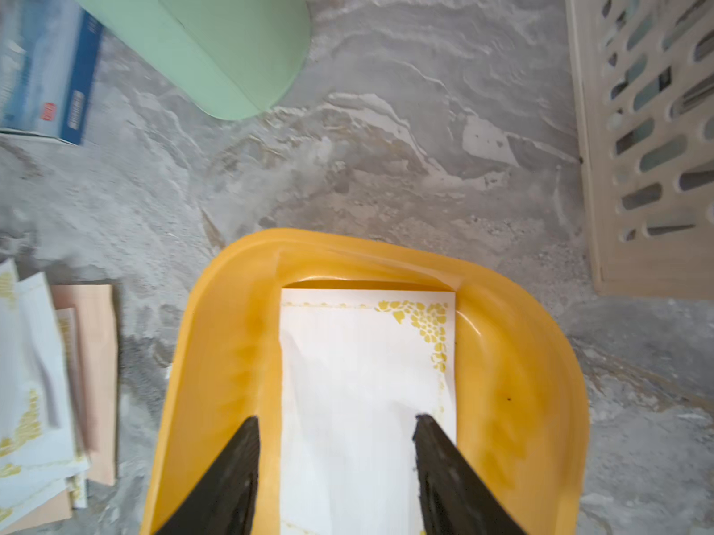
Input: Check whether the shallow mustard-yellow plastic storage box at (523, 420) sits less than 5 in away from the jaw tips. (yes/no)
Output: yes
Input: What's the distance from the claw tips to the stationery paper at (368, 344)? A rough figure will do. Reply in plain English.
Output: Straight-line range from the fingertips to the stationery paper at (368, 344): 3 in.
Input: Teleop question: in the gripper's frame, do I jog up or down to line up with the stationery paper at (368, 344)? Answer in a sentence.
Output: In the gripper's own frame, pointing straight at the stationery paper at (368, 344) requires the gripper to move down.
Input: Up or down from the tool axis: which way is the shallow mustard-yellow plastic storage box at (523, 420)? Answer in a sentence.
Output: In the end effector's frame, pointing straight at the shallow mustard-yellow plastic storage box at (523, 420) requires the gripper to move down.
